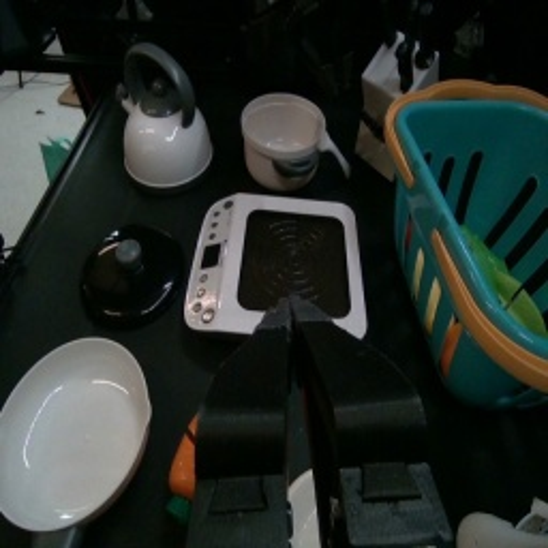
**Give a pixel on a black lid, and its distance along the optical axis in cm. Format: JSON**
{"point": [129, 272], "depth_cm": 35.1}

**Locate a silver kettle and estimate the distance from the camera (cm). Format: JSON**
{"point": [161, 127], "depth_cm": 42.1}

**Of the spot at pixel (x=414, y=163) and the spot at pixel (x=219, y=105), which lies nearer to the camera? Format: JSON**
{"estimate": "spot at pixel (x=414, y=163)"}

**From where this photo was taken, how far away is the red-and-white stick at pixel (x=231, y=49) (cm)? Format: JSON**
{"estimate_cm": null}

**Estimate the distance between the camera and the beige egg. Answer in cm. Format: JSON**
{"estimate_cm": null}

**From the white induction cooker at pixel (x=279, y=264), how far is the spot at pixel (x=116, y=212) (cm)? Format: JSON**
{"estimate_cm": 22.4}

